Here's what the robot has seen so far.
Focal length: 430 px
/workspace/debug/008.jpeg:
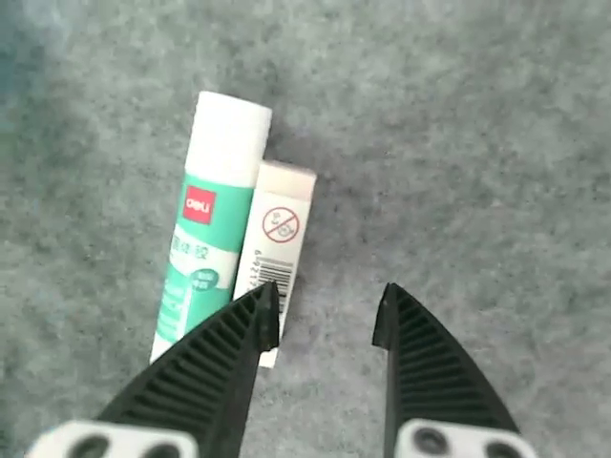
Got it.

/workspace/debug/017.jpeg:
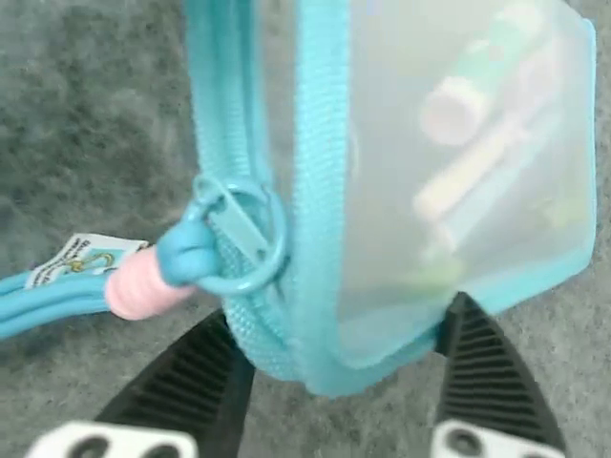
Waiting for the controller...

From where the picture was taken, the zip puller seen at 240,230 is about 10.2 cm away.
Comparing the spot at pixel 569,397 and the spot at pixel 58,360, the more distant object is the spot at pixel 569,397.
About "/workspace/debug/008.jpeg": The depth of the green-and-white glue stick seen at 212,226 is 12.4 cm.
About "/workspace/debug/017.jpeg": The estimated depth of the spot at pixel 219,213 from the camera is 10.1 cm.
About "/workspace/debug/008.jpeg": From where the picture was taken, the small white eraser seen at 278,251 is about 13.0 cm away.
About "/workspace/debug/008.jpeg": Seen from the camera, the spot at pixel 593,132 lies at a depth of 13.4 cm.
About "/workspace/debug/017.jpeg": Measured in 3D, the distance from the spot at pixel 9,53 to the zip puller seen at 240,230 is 11.6 cm.
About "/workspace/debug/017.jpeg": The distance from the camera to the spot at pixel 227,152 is 10.6 cm.
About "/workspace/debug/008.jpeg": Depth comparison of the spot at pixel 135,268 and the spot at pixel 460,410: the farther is the spot at pixel 135,268.
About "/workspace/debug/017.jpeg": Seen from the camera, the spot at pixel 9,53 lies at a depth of 14.8 cm.
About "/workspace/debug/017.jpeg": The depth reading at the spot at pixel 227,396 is 9.1 cm.
